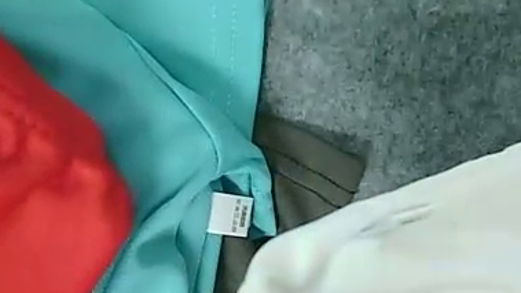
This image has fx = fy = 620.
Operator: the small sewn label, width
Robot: 0.014 m
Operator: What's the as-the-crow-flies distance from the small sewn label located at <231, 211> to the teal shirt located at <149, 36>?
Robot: 0.064 m
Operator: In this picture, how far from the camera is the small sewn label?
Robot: 0.200 m
